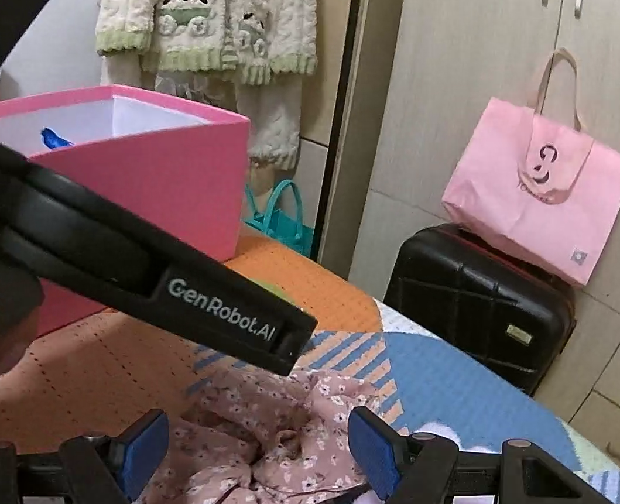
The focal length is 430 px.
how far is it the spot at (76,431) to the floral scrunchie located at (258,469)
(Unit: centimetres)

approx. 9.2 cm

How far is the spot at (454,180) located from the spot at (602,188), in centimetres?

approx. 28.6 cm

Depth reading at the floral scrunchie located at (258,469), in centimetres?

approx. 15.1 cm

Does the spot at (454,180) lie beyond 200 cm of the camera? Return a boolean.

false

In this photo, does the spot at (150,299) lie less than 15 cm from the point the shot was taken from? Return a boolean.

true

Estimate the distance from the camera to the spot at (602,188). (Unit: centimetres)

approx. 64.7 cm

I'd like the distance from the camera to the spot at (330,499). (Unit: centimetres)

approx. 14.4 cm

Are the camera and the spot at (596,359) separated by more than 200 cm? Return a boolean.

false

